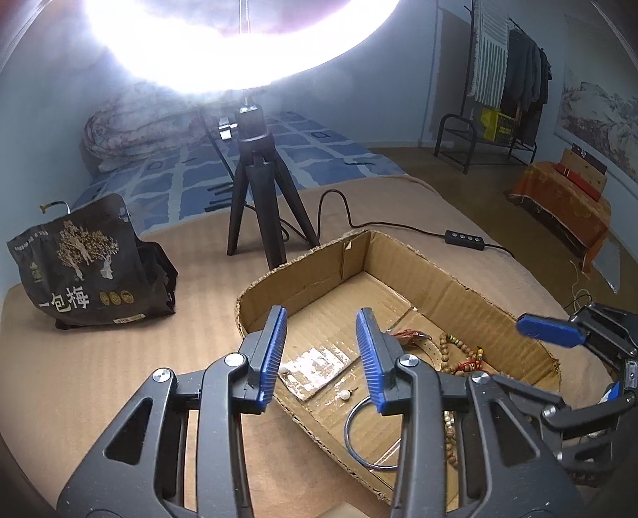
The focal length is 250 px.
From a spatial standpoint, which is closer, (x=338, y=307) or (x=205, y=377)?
(x=205, y=377)

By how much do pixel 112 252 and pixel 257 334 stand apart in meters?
0.20

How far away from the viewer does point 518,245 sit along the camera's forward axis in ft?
2.93

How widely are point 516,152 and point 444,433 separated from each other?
342.7cm

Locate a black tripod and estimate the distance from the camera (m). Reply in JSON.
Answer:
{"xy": [263, 191], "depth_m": 0.206}

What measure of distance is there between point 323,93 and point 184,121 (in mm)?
950

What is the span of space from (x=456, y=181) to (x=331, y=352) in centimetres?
152.2

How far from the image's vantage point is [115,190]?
51.9 cm

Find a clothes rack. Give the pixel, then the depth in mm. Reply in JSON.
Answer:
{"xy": [503, 92], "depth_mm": 1265}

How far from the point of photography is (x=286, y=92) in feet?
4.03

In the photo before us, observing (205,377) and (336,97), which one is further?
(336,97)

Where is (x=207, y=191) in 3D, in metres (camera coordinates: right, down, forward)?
(-0.246, -0.132, 0.485)

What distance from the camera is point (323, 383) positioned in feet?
0.61

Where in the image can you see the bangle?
[359,430]

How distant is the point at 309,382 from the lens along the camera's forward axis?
188 millimetres

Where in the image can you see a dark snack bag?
(80, 275)

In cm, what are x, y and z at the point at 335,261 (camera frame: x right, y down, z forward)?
(1.5, 1.0, 25.4)

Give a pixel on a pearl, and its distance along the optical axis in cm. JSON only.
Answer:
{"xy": [345, 395], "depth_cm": 17.7}

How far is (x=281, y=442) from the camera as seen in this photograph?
150mm

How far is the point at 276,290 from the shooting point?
21.5 cm

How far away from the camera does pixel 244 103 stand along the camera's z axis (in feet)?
0.56

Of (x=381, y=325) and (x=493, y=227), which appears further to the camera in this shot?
(x=493, y=227)
